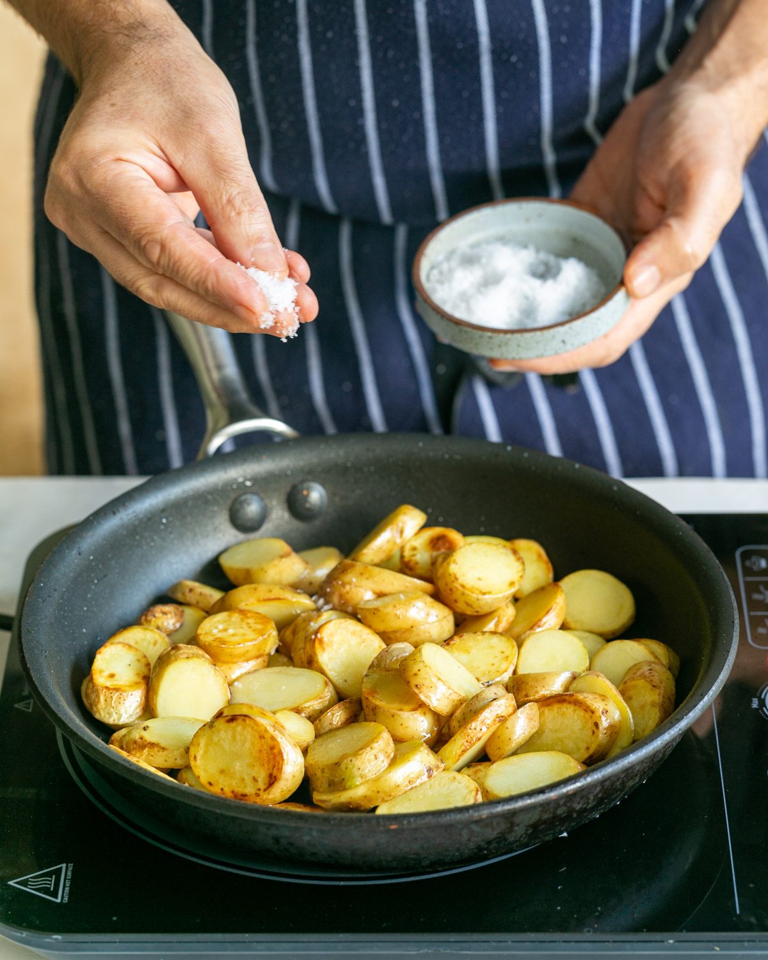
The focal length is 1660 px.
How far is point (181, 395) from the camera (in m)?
0.96
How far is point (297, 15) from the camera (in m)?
0.81
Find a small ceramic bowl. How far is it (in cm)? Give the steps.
Position in the image: (543, 235)
Edges: (415, 285), (624, 262)
Apparent size = √((624 − 415)² + (285 − 262)²) = 210 px
Physical size ≈ 9.9 cm
Depth = focal length × physical size / apparent size = 1660 × 9.9 / 210 = 78.3 cm
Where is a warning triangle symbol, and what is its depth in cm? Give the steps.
Position in the image: (43, 882)
Edges: (9, 885), (63, 881)
Apparent size = √((63 − 9)² + (885 − 881)²) = 54 px
Physical size ≈ 2.0 cm
Depth = focal length × physical size / apparent size = 1660 × 2.0 / 54 = 61.5 cm
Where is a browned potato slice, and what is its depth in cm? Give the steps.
Position in the image: (387, 781)
Edges: (326, 809), (436, 756)
Apparent size = √((436 − 326)² + (809 − 756)²) = 122 px
Physical size ≈ 4.3 cm
Depth = focal length × physical size / apparent size = 1660 × 4.3 / 122 = 58.5 cm
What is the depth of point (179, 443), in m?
0.97
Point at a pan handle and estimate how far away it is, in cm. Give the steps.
Position in the image: (221, 387)
Edges: (169, 310), (246, 431)
Apparent size = √((246 − 169)² + (431 − 310)²) = 143 px
Physical size ≈ 6.6 cm
Depth = focal length × physical size / apparent size = 1660 × 6.6 / 143 = 76.6 cm
